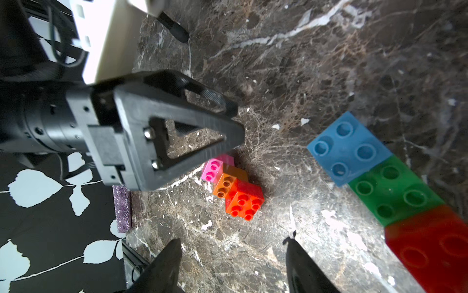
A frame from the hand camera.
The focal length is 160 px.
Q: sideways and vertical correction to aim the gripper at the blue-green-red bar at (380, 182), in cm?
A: The offset is 9 centimeters right and 2 centimeters up.
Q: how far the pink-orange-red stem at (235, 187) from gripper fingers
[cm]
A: 8 centimeters.
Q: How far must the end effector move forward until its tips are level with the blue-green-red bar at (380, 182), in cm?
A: 2 centimeters along the approach axis.
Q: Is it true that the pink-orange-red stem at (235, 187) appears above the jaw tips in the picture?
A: Yes.
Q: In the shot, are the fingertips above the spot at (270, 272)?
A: Yes.
